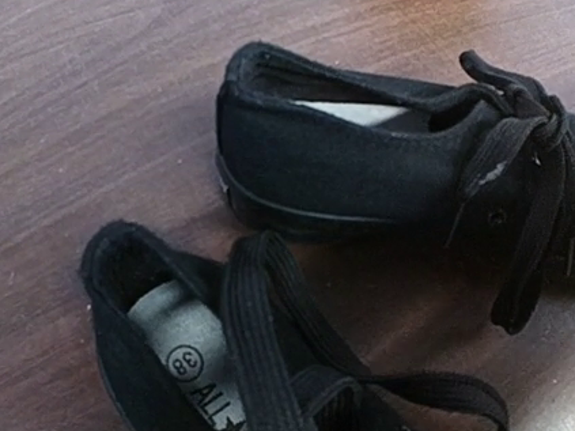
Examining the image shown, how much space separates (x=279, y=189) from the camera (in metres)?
0.155

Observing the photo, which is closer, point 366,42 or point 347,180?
point 347,180

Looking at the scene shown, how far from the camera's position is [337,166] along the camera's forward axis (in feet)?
0.474

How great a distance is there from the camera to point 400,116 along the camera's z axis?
158mm

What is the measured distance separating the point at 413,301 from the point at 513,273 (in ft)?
0.154

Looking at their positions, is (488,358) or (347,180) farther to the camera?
(488,358)

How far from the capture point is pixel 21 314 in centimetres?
16.6

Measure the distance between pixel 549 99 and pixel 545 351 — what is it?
0.111m

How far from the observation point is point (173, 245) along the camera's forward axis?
0.184m

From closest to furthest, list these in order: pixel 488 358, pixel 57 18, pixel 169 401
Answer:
pixel 169 401 < pixel 488 358 < pixel 57 18

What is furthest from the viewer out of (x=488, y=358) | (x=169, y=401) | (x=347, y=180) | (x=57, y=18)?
(x=57, y=18)

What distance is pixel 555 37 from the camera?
268mm

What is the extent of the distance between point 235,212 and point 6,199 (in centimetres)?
10.9

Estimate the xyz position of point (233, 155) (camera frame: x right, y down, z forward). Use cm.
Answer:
(-1.8, -2.0, 15.4)

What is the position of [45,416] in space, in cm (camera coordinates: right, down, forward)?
(-9.5, 7.8, 15.0)

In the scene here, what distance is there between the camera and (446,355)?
0.176 metres

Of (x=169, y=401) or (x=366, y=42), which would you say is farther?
(x=366, y=42)

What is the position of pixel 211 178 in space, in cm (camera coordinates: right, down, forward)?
(-3.3, -1.6, 19.8)

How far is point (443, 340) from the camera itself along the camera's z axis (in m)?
0.178

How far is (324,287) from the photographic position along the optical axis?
18.3 cm

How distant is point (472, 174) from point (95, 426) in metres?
0.163

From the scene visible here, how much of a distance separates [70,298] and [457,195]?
15.3 centimetres

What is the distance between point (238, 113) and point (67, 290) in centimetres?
10.3
